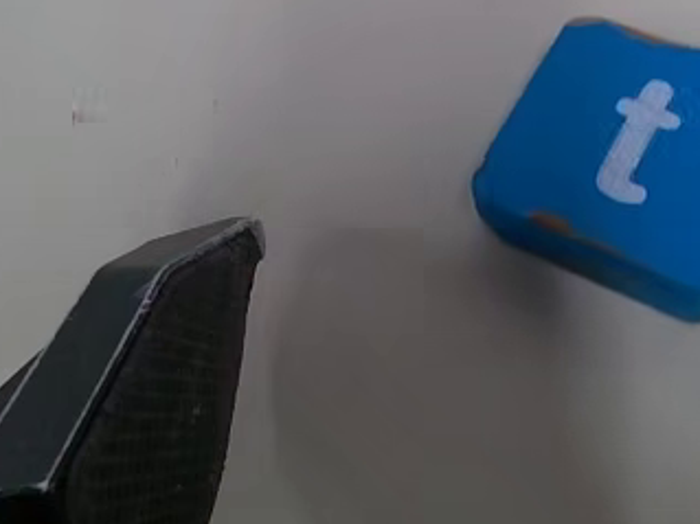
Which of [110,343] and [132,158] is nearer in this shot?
[110,343]

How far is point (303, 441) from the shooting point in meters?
0.100

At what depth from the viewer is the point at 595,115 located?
10.2 centimetres

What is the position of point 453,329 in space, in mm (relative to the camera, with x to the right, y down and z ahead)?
(13, 8, 106)

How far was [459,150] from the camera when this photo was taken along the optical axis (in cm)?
11.6

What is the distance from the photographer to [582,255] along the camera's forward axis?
0.099 meters

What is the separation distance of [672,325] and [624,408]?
0.040ft

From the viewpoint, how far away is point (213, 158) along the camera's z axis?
12.0 centimetres

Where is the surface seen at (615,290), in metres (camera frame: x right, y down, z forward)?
(0.032, 0.003, 0.103)

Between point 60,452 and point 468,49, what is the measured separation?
0.275 feet

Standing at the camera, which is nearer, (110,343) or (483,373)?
(110,343)

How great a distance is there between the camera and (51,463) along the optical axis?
6.1 centimetres

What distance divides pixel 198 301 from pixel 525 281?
4.3 centimetres

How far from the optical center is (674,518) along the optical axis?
0.303ft

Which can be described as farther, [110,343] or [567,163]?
[567,163]

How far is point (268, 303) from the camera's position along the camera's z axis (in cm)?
10.9

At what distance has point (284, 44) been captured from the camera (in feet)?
0.417

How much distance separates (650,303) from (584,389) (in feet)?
0.042

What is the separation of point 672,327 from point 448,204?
3.2 centimetres

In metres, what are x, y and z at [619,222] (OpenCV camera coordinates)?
(0.030, -0.004, 0.095)
